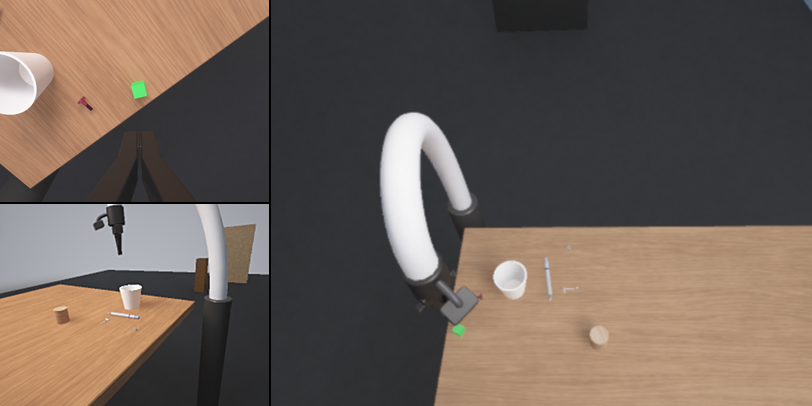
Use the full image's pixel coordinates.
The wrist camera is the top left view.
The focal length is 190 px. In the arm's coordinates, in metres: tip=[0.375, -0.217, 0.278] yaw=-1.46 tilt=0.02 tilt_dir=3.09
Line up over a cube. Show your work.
Cube: at (139, 89)
Where the gripper would land: (138, 74)
Gap right in the image ~ 0.001 m
Gap up in the image ~ -0.019 m
Image right, in the arm's axes = (cos(yaw), sin(yaw)) = (cos(-1.46), sin(-1.46)) = (0.111, -0.994)
Image up, in the arm's axes = (-sin(yaw), cos(yaw)) = (0.994, 0.111)
Move = gap right * image right + gap up * image up = 0.001 * (0.111, -0.994) + (-0.019) * (0.994, 0.111) = (-0.019, -0.003) m
Goal = tip + move = (0.375, -0.217) + (-0.019, -0.003) = (0.356, -0.220) m
Distance to move = sqrt((-0.019)**2 + (-0.003)**2) = 0.019 m
Lined up to begin with (within 0.02 m)? 0.019 < 0.02, so yes
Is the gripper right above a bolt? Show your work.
Bolt: at (85, 103)
Where the gripper would land: (138, 74)
Gap right in the image ~ -0.085 m
Gap up in the image ~ -0.045 m
Image right, in the arm's axes = (cos(yaw), sin(yaw)) = (cos(-1.46), sin(-1.46)) = (0.111, -0.994)
Image up, in the arm's axes = (-sin(yaw), cos(yaw)) = (0.994, 0.111)
Move = gap right * image right + gap up * image up = -0.085 * (0.111, -0.994) + (-0.045) * (0.994, 0.111) = (-0.054, 0.079) m
Goal = tip + move = (0.375, -0.217) + (-0.054, 0.079) = (0.321, -0.138) m
Distance to move = sqrt((-0.054)**2 + 0.079**2) = 0.096 m
Lined up (within 0.02 m)? 0.096 >= 0.02, so no
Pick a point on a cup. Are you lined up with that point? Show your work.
Cup: at (13, 80)
Where the gripper would land: (138, 74)
Gap right in the image ~ -0.185 m
Gap up in the image ~ -0.002 m
Image right, in the arm's axes = (cos(yaw), sin(yaw)) = (cos(-1.46), sin(-1.46)) = (0.111, -0.994)
Image up, in the arm's axes = (-sin(yaw), cos(yaw)) = (0.994, 0.111)
Move = gap right * image right + gap up * image up = -0.185 * (0.111, -0.994) + (-0.002) * (0.994, 0.111) = (-0.023, 0.184) m
Goal = tip + move = (0.375, -0.217) + (-0.023, 0.184) = (0.352, -0.033) m
Distance to move = sqrt((-0.023)**2 + 0.184**2) = 0.185 m
Lined up (within 0.02 m)? 0.185 >= 0.02, so no
